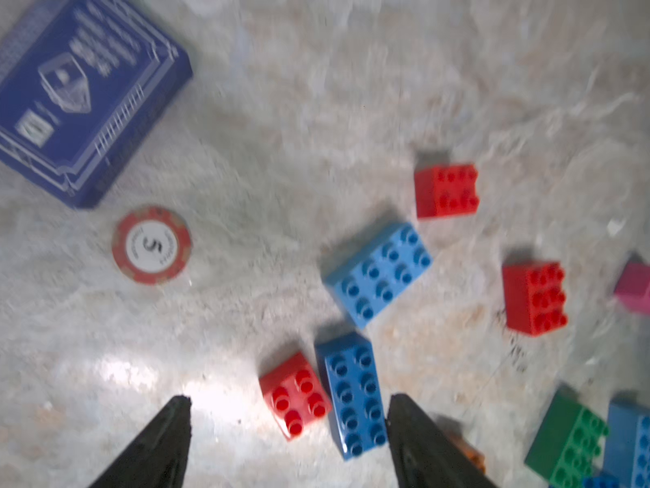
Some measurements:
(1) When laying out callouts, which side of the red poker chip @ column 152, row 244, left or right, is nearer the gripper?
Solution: Right.
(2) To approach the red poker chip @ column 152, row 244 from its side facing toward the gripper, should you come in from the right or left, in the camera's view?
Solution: Right.
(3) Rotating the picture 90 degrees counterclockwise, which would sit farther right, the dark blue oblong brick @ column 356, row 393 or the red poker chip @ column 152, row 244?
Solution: The dark blue oblong brick.
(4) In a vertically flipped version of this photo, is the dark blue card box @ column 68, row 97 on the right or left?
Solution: Left.
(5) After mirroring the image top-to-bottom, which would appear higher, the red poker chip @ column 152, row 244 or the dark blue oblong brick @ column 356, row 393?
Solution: The dark blue oblong brick.
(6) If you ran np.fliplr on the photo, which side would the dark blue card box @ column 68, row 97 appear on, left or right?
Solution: Right.
